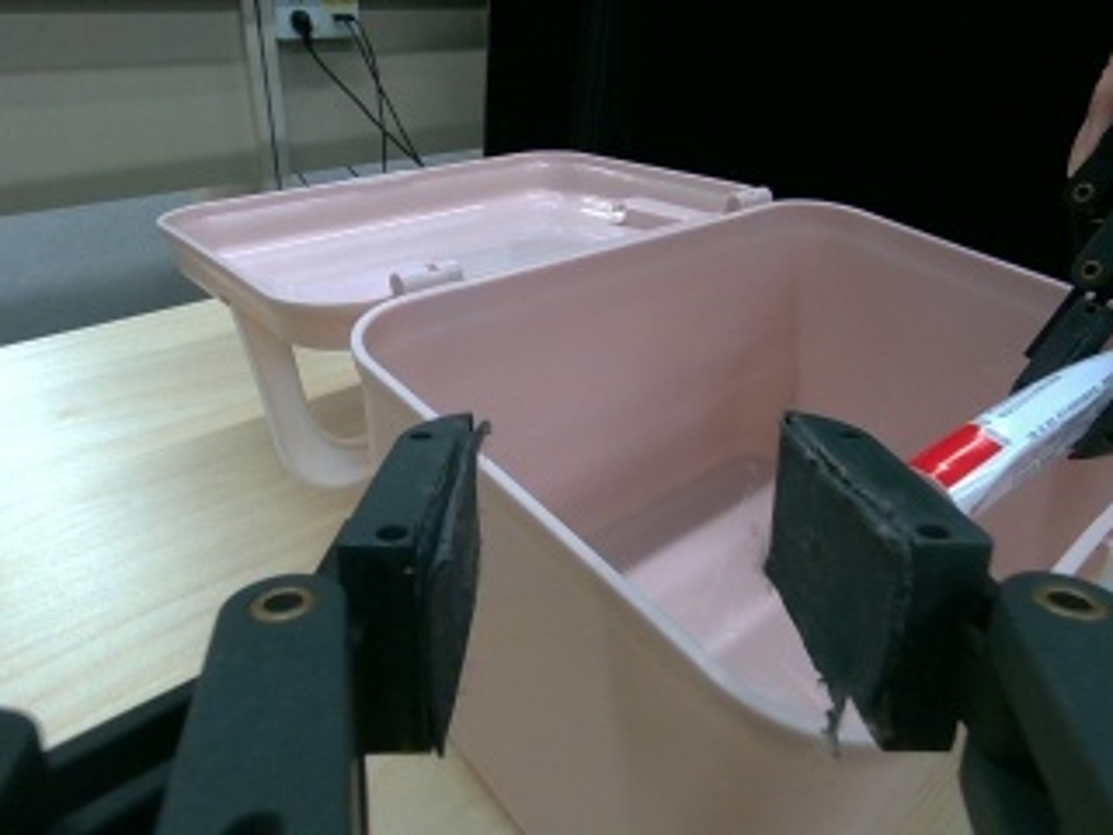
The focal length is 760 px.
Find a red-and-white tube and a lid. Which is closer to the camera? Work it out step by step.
Red-and-white tube: pixel (1031, 426), depth ≈ 18.4 cm
Lid: pixel (304, 252), depth ≈ 32.2 cm
Comparison: 18.4 < 32.2
Answer: red-and-white tube
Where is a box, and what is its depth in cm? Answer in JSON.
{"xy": [634, 349], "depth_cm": 27.2}
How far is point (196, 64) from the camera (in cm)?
133.6
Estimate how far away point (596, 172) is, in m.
0.393
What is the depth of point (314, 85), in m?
1.462
